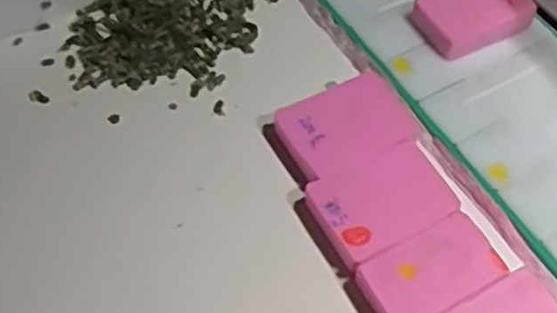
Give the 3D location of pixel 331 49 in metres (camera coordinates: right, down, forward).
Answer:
(0.035, -0.070, 0.459)

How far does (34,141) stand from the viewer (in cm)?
45.6

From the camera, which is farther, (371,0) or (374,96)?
(371,0)

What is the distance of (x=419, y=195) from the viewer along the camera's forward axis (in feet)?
1.229

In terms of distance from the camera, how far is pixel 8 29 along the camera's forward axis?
481 mm

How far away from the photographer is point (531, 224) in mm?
368

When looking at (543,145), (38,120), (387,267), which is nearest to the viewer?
(387,267)

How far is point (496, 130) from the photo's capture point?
1.333ft

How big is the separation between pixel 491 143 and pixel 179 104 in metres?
0.193

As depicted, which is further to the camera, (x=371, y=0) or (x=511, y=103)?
(x=371, y=0)

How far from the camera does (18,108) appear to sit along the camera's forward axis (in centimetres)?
46.2

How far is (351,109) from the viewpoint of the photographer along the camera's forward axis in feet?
1.362

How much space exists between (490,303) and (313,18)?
23.8 centimetres

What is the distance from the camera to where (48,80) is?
464 mm

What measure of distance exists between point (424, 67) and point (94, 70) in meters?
0.210

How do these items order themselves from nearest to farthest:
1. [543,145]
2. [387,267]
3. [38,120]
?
[387,267] < [543,145] < [38,120]

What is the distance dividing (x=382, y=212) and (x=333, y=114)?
0.241 ft

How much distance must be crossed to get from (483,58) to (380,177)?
120 mm

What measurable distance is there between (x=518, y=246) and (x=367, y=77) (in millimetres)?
138

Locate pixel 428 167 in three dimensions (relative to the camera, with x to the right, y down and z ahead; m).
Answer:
(0.085, 0.006, 0.389)

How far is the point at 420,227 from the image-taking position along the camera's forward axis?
36.3 cm

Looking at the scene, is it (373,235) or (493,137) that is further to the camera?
(493,137)

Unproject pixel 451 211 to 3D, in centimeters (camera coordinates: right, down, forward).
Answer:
(9.3, 2.9, 36.9)
